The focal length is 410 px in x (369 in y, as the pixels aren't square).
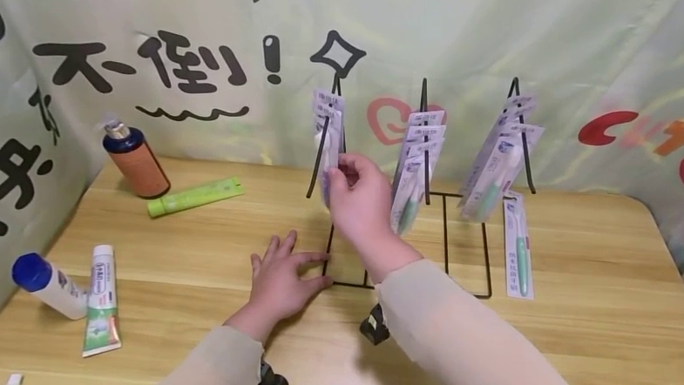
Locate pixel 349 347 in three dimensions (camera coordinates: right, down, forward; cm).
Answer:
(1.1, 23.3, 55.9)

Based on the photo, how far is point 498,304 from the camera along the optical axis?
598 mm

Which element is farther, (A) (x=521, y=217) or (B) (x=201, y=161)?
(B) (x=201, y=161)

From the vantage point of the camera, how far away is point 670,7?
41.9 cm

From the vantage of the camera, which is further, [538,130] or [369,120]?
[369,120]

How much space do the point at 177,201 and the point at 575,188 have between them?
0.702 meters

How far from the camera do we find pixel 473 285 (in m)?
0.612

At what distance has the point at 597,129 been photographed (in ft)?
1.931

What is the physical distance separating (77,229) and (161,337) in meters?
0.252

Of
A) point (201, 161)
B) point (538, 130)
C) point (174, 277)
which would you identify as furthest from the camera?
point (201, 161)

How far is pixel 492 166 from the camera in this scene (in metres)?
0.486

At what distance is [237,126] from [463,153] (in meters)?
0.372

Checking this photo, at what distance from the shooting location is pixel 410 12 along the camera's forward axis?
0.463 metres

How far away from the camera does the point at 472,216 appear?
577 mm

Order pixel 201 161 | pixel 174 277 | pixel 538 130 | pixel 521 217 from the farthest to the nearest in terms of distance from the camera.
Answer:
pixel 201 161 > pixel 521 217 > pixel 174 277 > pixel 538 130

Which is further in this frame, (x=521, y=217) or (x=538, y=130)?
(x=521, y=217)

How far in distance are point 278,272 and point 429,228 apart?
0.268 m

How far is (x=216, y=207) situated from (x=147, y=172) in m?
0.119

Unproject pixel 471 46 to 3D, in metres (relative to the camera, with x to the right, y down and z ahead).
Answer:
(0.161, -0.203, 0.495)

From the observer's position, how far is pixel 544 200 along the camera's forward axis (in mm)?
728

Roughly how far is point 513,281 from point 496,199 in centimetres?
17.7

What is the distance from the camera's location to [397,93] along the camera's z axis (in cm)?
57.5

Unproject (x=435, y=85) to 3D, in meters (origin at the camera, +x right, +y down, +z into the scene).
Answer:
(0.131, -0.167, 0.561)
